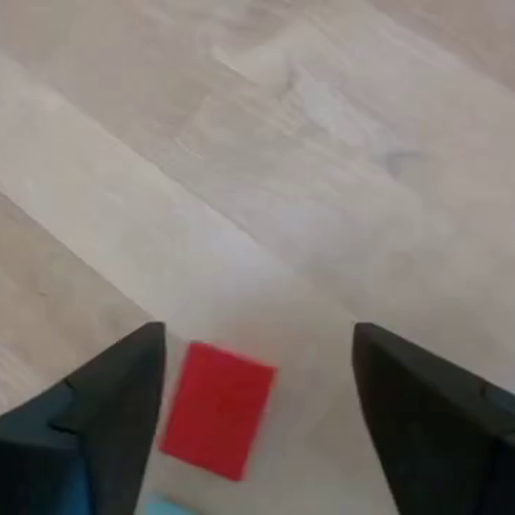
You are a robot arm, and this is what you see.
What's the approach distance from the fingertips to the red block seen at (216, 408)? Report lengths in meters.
0.026 meters

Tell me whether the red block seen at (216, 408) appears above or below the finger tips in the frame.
below

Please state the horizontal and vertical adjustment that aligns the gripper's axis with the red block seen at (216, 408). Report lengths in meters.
left 0.010 meters; down 0.040 meters

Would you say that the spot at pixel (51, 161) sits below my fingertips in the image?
no

